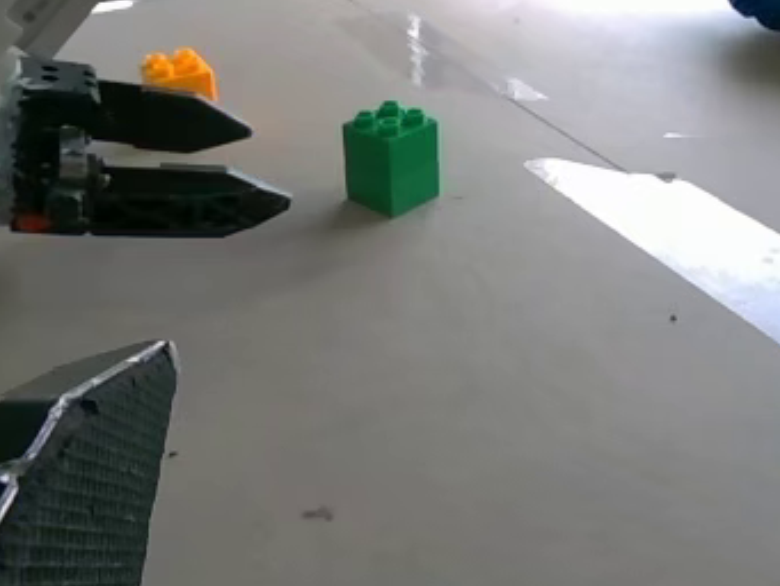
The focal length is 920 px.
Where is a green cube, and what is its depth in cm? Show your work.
Position in the image: (392, 145)
Edge pixels: (391, 101), (391, 216)
Size in the image = 216 - 101 = 115 px
Physical size ~ 5.1 cm
Depth = focal length * physical size / size in the image = 920 * 5.1 / 115 = 40.8 cm
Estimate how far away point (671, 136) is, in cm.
48.6
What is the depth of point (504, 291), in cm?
36.1
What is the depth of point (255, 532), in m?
0.252
